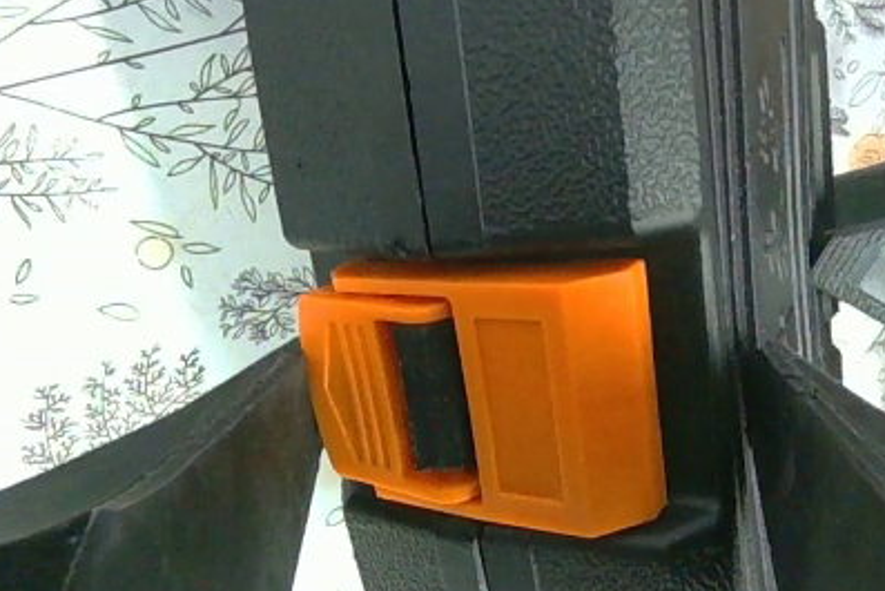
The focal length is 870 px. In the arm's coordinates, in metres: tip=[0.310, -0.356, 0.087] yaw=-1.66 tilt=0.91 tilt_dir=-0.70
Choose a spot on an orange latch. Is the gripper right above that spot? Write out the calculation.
Orange latch: pixel (487, 400)
Spot straight below the gripper: (534, 360)
Gap right in the image ≈ -0.025 m
Gap up in the image ≈ 0.005 m (as if seen from straight overhead; perspective puts the point's pixel below the landing spot)
Image right, in the arm's axes = (cos(yaw), sin(yaw)) = (cos(-1.66), sin(-1.66)) = (-0.089, -0.996)
Image up, in the arm's axes = (-sin(yaw), cos(yaw)) = (0.996, -0.089)
Move = gap right × image right + gap up × image up = -0.025 × (-0.089, -0.996) + 0.005 × (0.996, -0.089) = (0.007, 0.024) m
Goal = tip + move = (0.310, -0.356) + (0.007, 0.024) = (0.317, -0.332) m
Length of the move = √(0.007² + 0.024²) = 0.025 m
Lined up (within 0.02 m)? 0.025 ≥ 0.02, so no
